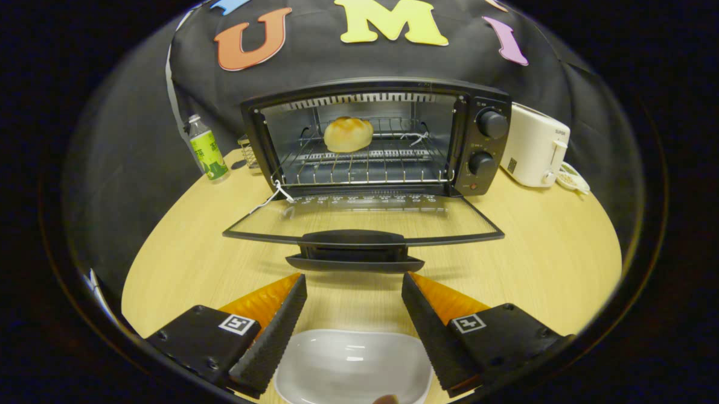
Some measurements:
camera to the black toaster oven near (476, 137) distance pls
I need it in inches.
7.5

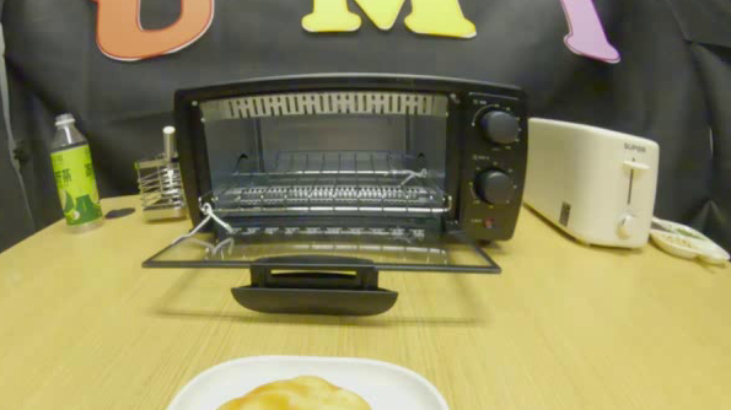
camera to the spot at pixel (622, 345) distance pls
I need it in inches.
9.5

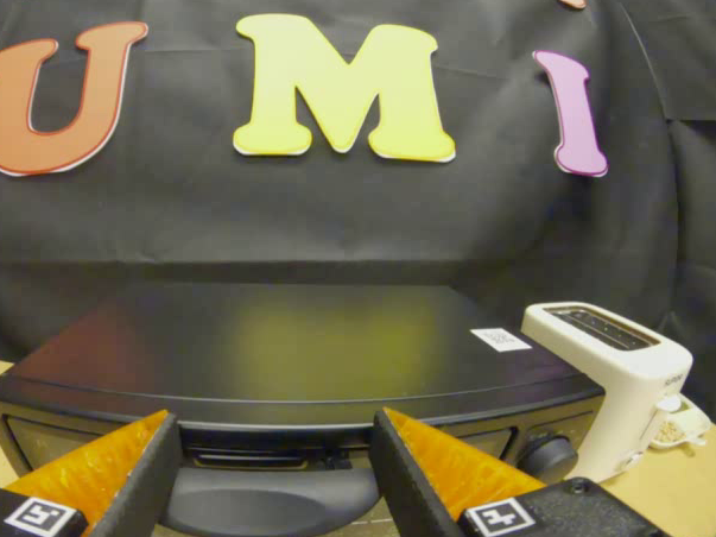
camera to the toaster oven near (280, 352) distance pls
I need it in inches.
7.7

